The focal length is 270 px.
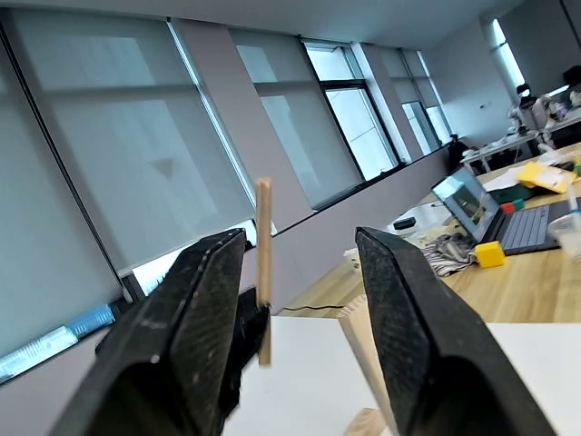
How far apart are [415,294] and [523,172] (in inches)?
52.35

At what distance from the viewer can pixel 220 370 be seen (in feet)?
0.239

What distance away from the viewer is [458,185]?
93.9 centimetres

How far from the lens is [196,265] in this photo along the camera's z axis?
68mm

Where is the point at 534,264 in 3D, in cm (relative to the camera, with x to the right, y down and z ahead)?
(53.1, 8.2, 61.3)

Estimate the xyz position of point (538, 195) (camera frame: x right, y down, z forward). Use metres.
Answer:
(0.847, -0.113, 0.957)

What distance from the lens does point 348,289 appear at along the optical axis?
1.011 metres

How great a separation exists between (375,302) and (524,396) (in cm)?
3.9

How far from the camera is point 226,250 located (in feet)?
0.264

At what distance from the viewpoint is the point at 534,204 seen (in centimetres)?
91.2

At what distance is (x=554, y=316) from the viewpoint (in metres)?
0.451

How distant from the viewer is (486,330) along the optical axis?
2.17 inches

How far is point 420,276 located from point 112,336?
6.8 centimetres

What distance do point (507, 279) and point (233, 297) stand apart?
0.722m

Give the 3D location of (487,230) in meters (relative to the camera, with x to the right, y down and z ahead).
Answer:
(0.612, 0.007, 0.880)

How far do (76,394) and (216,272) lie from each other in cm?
3.5

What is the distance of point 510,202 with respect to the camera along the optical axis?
1001 mm
